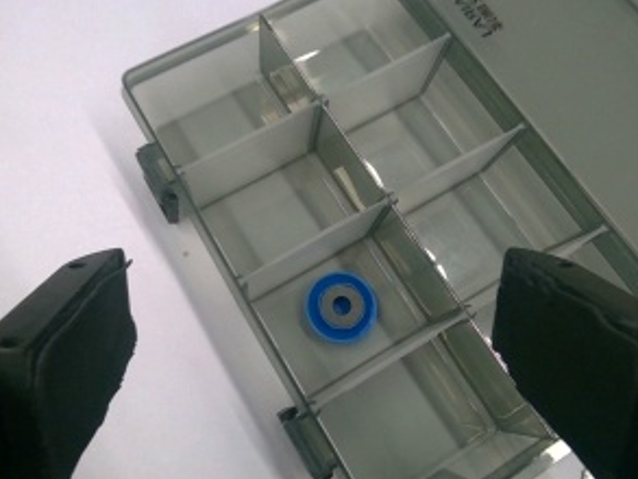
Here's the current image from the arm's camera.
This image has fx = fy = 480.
The real width of the blue disc is roughly 2.9 centimeters.
The camera's distance to the blue disc comes out to 19.8 centimeters.
